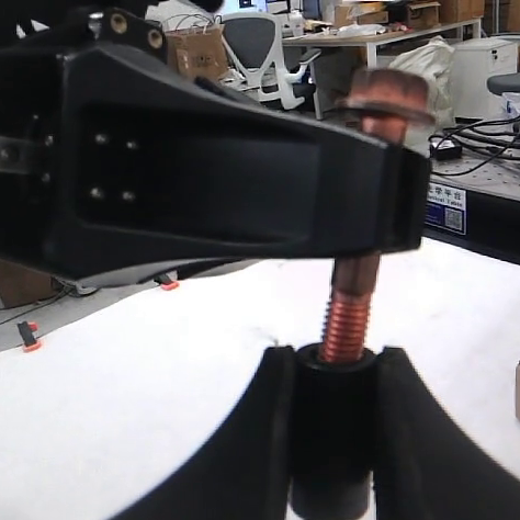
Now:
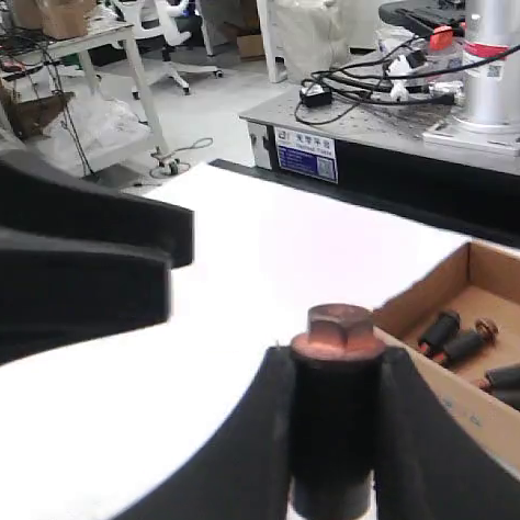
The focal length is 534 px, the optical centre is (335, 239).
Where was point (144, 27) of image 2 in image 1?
[264, 92]
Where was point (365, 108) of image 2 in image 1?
[498, 163]
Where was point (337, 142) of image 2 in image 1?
[470, 193]
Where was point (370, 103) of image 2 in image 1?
[503, 159]
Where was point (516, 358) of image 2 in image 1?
out of view
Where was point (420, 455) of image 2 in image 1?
on the gripper
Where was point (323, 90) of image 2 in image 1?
[454, 145]
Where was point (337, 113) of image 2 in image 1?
[469, 167]
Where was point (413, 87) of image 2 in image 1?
out of view
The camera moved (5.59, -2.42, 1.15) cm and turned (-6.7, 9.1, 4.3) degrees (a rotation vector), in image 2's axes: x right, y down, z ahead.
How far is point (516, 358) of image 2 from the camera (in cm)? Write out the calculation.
Same point in image 1: out of view, so can't triangulate
Estimated depth ≈ 43.2 cm
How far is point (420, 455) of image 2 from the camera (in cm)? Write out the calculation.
Same point in image 1: it moves with the camera, so can't triangulate
Estimated depth ≈ 8.2 cm
